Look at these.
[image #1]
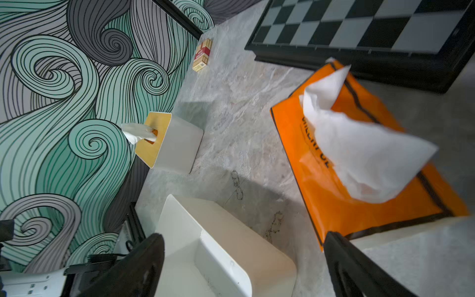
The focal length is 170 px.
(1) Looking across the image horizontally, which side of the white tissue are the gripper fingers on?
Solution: Left
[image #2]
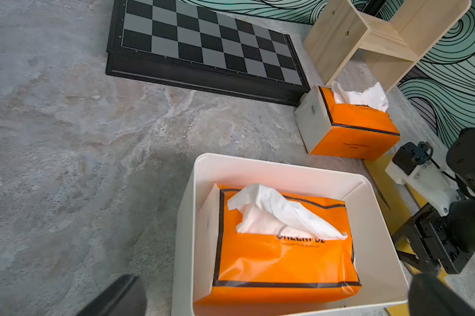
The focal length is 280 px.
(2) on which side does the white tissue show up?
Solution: Right
